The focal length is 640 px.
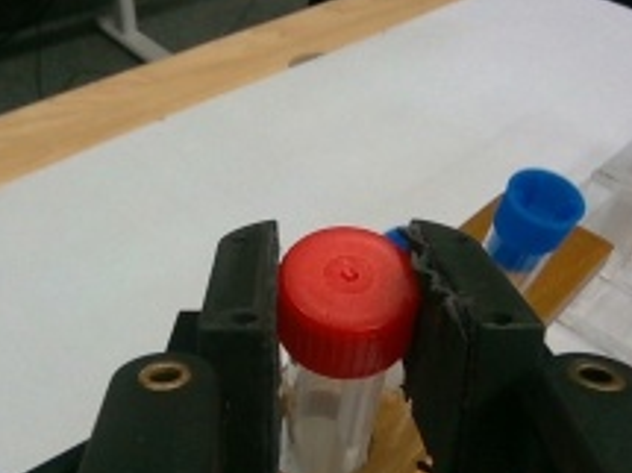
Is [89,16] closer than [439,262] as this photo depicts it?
No

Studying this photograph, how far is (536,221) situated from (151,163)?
251mm

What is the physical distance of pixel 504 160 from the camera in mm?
368

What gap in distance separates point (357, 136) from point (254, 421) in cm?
31.0

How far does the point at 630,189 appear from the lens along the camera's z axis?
231 mm

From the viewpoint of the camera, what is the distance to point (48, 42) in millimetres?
1800

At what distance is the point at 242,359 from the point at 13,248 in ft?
0.809

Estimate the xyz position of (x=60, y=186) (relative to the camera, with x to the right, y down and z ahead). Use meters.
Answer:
(-0.131, -0.025, 0.320)

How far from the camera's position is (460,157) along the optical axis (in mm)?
367

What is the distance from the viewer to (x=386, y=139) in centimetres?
37.5

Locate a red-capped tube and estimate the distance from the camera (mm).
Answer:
[342, 301], 88 mm

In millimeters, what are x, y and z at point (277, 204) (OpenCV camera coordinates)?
(-20, -16, 323)

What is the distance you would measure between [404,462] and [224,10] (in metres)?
2.095

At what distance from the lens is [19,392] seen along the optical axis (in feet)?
0.749

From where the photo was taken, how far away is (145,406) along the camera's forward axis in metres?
0.064

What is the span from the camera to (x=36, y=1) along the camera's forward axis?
198.5 cm

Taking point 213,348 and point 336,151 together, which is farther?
point 336,151

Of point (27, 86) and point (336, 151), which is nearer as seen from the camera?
point (336, 151)
